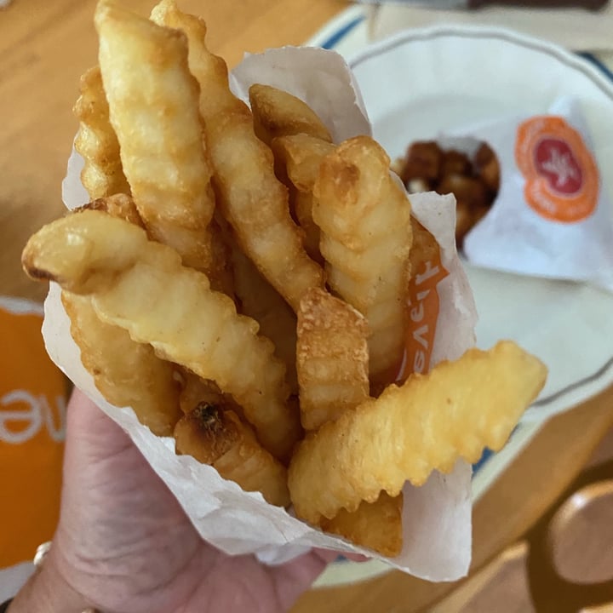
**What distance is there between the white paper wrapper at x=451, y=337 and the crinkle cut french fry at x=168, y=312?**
8.5 centimeters

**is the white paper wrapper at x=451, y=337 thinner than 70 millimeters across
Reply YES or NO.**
NO

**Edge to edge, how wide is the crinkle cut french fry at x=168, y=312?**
2.0 centimeters

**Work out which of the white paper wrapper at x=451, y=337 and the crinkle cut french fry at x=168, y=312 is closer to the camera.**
the crinkle cut french fry

